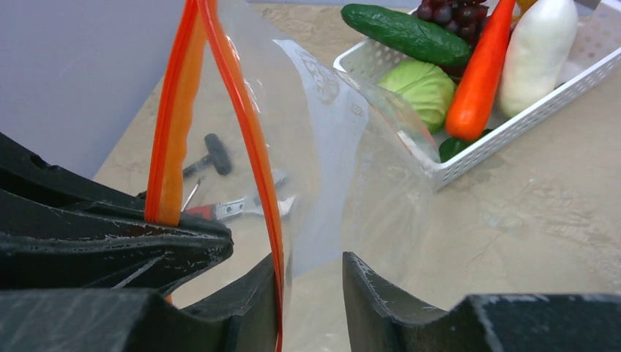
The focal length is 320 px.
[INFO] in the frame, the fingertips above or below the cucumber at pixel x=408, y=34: Below.
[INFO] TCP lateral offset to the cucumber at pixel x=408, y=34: Right by 115 mm.
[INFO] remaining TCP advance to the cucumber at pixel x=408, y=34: 305 mm.
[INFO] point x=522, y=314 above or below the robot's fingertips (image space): Below.
